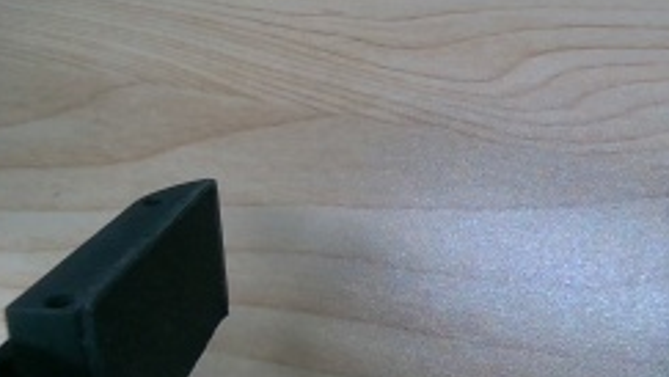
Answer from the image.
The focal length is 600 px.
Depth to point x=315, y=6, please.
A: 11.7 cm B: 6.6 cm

A

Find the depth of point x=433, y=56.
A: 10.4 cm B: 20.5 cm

A

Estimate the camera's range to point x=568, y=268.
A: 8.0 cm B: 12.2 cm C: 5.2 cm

A

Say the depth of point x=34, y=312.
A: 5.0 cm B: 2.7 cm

A

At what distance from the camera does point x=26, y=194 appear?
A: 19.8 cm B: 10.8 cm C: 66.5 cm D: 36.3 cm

B

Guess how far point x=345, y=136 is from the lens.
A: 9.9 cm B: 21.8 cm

A

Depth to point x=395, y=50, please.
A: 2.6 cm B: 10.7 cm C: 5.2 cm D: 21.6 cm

B

